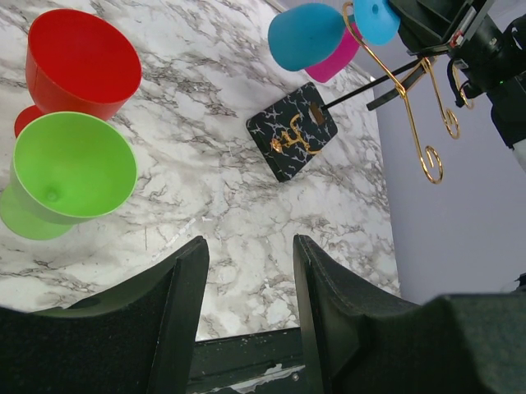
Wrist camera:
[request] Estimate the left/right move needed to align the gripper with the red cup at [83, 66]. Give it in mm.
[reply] Left 161 millimetres.
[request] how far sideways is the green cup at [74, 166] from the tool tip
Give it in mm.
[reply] Left 170 millimetres.
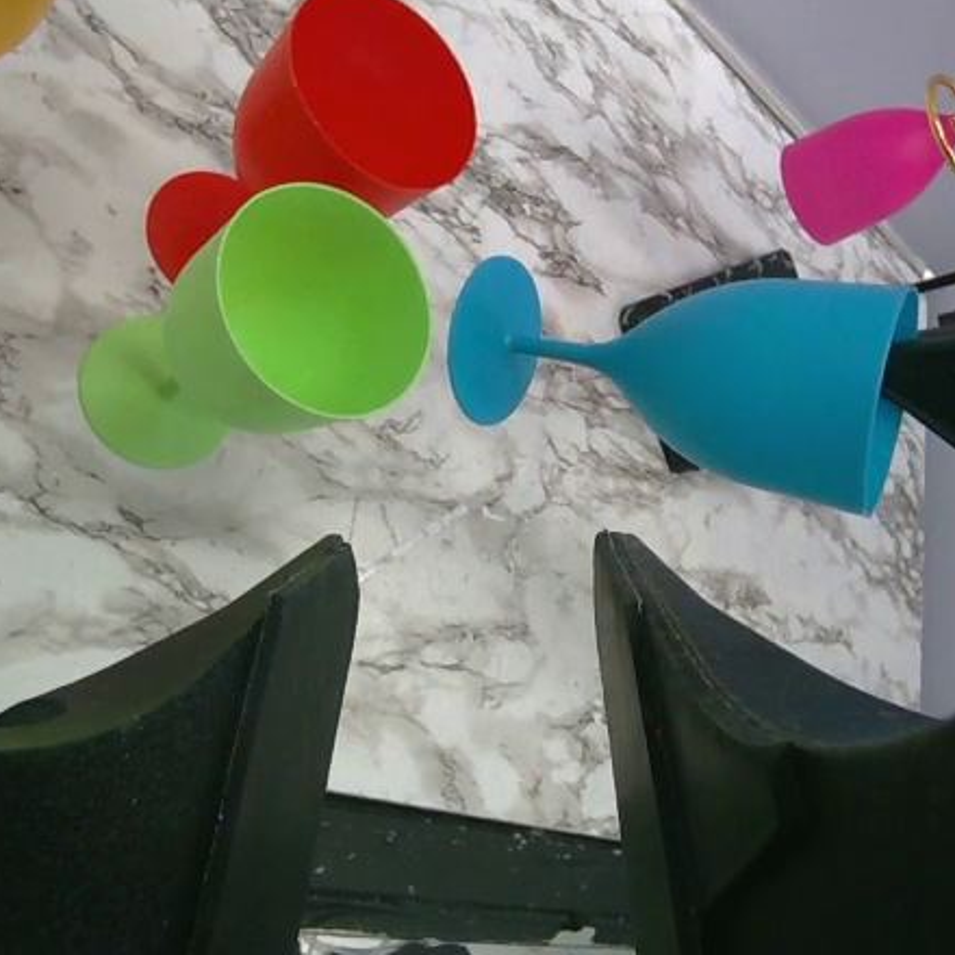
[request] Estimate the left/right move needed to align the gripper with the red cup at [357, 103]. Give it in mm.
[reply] Left 58 millimetres.
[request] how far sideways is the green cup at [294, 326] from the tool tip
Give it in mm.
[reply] Left 83 millimetres.
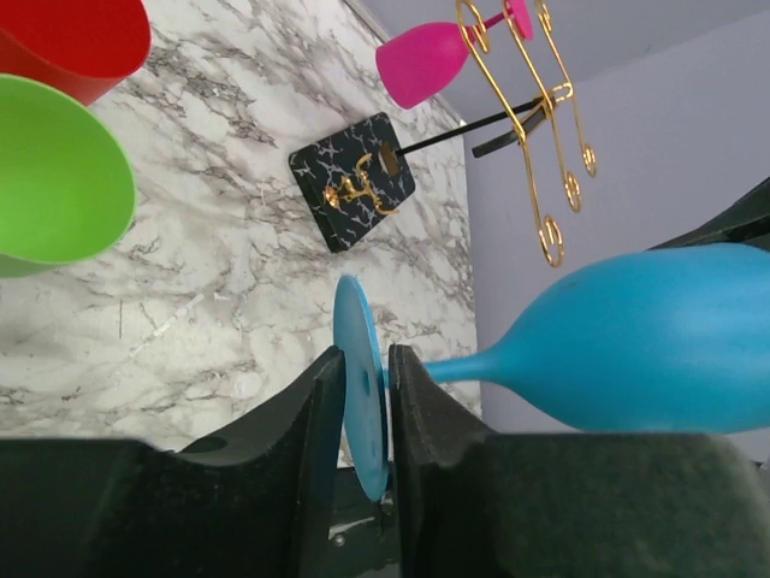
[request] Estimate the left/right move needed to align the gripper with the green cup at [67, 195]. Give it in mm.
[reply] Left 168 millimetres.
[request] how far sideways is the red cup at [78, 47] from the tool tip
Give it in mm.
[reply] Left 165 millimetres.
